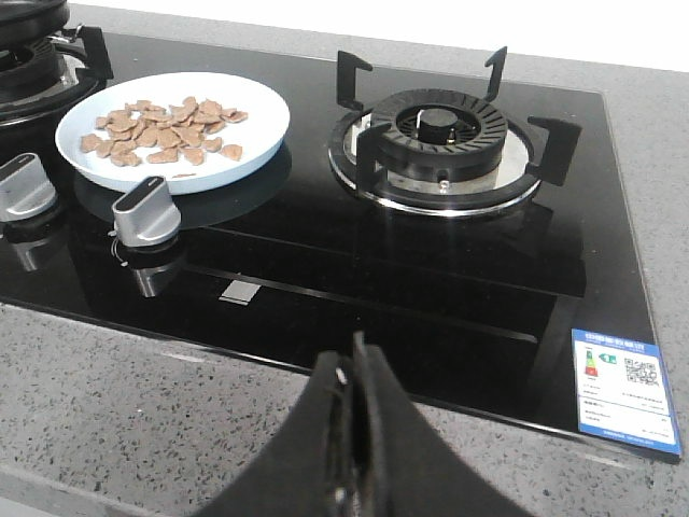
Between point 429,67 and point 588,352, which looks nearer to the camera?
point 588,352

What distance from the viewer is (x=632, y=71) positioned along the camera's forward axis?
1.992ft

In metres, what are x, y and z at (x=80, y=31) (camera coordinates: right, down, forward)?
(-0.246, -0.202, 0.504)

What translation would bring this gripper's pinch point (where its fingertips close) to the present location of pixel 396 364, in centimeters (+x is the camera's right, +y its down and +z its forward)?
(2.7, 3.2, 16.9)

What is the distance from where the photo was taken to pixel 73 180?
1.344ft

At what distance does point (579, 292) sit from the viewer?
1.075ft

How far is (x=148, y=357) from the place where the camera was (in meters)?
0.29

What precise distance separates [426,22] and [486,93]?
0.17 m

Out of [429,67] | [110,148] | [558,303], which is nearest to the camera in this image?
[558,303]

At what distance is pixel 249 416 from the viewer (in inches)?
10.51

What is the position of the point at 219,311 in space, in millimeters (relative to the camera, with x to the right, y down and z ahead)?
(-72, 39, 312)

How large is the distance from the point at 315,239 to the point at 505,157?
179mm

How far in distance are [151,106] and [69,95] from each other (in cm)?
9.1

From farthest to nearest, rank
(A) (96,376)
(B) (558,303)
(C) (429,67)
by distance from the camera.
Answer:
(C) (429,67)
(B) (558,303)
(A) (96,376)

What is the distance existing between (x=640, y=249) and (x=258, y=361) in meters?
0.27

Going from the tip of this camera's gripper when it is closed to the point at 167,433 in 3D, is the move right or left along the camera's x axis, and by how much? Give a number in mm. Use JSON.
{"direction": "left", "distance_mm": 87}

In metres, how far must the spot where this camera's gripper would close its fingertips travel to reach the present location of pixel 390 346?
0.18

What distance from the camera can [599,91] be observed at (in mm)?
564

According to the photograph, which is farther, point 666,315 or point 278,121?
point 278,121

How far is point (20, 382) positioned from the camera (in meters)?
0.28

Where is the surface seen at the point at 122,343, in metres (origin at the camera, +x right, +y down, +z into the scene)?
(-0.122, 0.054, 0.298)

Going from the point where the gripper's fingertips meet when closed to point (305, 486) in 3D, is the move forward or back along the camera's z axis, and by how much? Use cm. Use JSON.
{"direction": "back", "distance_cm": 4.9}

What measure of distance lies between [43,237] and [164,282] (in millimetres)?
100

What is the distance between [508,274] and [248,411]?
0.597ft

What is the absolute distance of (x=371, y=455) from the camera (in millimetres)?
76

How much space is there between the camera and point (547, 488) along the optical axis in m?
0.24
